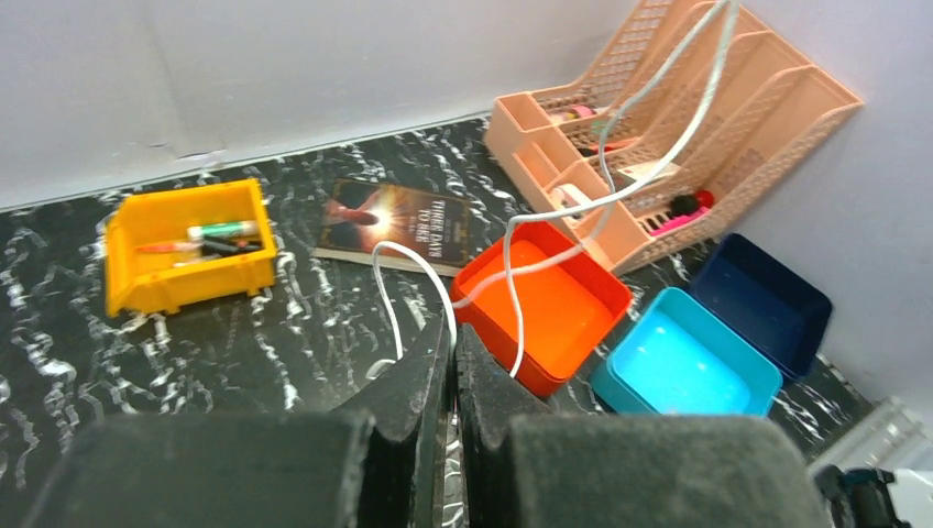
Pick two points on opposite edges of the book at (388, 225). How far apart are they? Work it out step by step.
Real size ~ 20.1 cm
Opposite edges: (325, 216), (466, 236)
Size in pixels = sqrt((466 - 325)**2 + (236 - 216)**2) = 142 px
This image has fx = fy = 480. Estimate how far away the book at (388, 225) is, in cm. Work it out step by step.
Depth = focal length * real size / size in pixels = 480 * 20.1 / 142 = 67.9 cm
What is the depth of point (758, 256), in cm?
74.9
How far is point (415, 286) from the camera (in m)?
0.640
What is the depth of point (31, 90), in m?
0.517
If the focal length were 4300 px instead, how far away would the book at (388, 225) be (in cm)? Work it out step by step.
Depth = focal length * real size / size in pixels = 4300 * 20.1 / 142 = 608.7 cm
